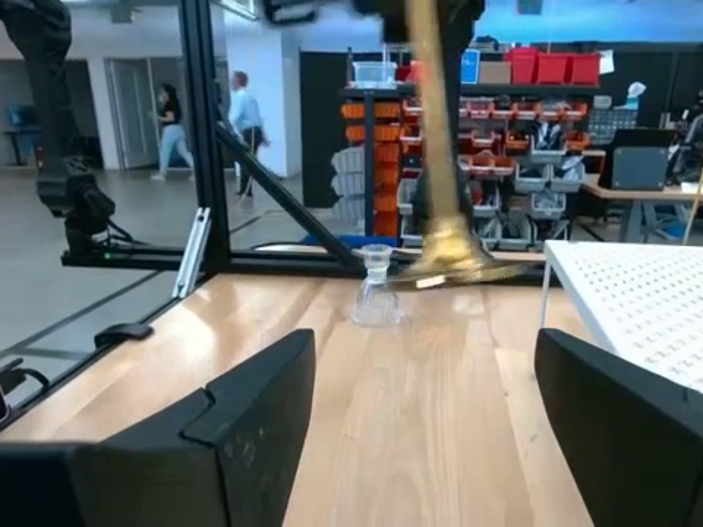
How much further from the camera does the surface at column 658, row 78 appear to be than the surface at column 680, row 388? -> 3.82 m farther.
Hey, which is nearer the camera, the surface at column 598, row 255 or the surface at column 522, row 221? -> The surface at column 598, row 255, I think.
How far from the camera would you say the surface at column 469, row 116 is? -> Roughly 2.22 m.
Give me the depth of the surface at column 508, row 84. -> 2.13 m.
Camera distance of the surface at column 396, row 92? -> Estimated at 2.55 m.
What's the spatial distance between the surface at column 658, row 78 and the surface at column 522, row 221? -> It's about 2.77 m.
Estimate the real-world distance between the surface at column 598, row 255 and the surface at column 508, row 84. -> Around 2.00 m.
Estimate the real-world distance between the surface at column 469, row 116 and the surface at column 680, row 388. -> Around 2.33 m, point to point.
